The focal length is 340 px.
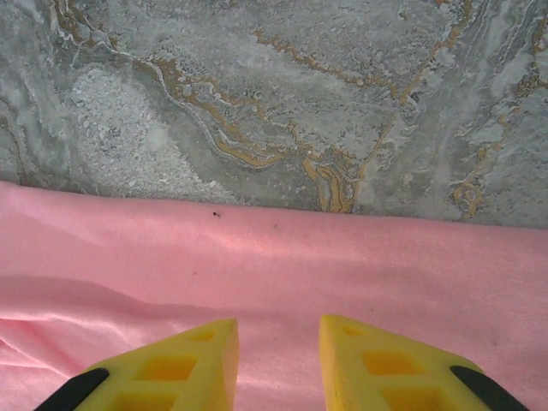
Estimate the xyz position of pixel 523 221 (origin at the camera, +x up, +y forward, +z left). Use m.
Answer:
(-0.006, 0.121, -0.091)

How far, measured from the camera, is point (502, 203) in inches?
4.84

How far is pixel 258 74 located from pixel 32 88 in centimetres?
14.1

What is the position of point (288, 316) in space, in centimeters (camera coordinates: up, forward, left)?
(-4.8, 14.6, -0.6)

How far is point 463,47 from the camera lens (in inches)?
5.00

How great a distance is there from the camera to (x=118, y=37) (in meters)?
0.18

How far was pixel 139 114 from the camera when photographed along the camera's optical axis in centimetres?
17.2

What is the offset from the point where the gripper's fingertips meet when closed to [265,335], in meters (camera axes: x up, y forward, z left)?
(-0.022, 0.055, 0.005)

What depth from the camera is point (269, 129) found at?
0.493 feet

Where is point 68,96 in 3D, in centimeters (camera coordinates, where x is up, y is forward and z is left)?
(6.2, 18.6, 11.7)

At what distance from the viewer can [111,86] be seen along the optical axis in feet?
0.58

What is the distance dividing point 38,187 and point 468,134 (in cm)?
22.2

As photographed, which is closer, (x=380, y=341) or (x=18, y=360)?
(x=380, y=341)

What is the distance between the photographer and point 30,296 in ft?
0.60

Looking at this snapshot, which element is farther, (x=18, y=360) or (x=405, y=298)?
(x=18, y=360)

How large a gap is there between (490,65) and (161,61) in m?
0.15

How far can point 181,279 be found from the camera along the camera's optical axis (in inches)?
6.31

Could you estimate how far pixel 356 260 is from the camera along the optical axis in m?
0.14

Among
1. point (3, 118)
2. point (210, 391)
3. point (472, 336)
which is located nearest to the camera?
point (210, 391)

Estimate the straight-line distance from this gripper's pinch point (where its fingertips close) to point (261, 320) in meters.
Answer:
0.06

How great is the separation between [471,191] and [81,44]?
0.21 meters

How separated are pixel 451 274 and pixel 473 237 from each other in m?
0.02

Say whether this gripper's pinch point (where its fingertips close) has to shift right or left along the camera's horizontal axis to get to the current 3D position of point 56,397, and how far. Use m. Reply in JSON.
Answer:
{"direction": "left", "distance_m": 0.038}

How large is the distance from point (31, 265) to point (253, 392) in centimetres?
14.3

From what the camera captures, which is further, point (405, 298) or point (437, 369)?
point (405, 298)

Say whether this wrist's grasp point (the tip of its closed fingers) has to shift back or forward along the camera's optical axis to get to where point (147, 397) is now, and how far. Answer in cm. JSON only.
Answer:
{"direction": "back", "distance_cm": 3.5}

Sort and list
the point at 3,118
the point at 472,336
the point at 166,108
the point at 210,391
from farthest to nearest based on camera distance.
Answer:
the point at 3,118
the point at 166,108
the point at 472,336
the point at 210,391
